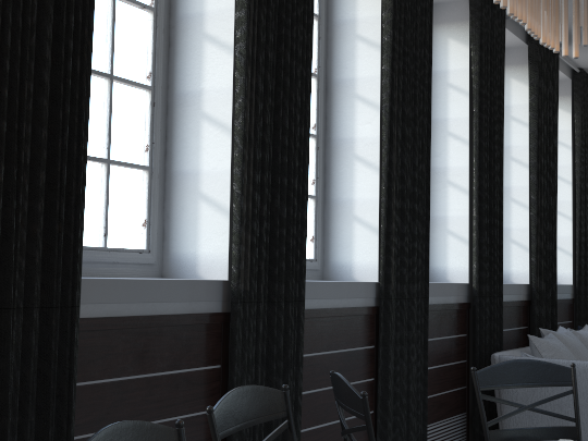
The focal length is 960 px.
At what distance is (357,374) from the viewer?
509 cm

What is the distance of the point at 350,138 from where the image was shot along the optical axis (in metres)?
5.48

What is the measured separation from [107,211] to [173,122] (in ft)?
1.87

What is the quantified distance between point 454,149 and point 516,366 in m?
3.38

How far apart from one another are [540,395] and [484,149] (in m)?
1.70

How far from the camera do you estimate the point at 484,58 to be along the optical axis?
675cm

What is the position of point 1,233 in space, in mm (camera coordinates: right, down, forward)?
(-854, 38, 2780)

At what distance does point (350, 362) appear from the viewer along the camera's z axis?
5014mm

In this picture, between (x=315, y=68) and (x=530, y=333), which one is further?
(x=530, y=333)

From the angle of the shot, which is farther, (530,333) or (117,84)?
(530,333)

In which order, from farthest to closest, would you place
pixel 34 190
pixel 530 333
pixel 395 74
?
pixel 530 333 → pixel 395 74 → pixel 34 190

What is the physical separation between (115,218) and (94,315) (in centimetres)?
75

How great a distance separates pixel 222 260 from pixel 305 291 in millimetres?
695

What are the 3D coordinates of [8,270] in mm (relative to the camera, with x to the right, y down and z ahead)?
(-830, 146, 2769)

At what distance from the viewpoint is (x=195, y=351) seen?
12.4ft

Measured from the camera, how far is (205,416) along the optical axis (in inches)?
151

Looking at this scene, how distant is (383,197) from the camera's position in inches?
209

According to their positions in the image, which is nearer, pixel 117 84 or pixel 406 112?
pixel 117 84

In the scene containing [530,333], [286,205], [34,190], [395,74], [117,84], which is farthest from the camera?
[530,333]

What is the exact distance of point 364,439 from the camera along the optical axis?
16.9ft

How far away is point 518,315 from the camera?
776cm

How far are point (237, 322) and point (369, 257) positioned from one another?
162 centimetres

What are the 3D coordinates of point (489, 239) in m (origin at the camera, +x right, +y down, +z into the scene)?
(1.37, 0.13, 6.85)
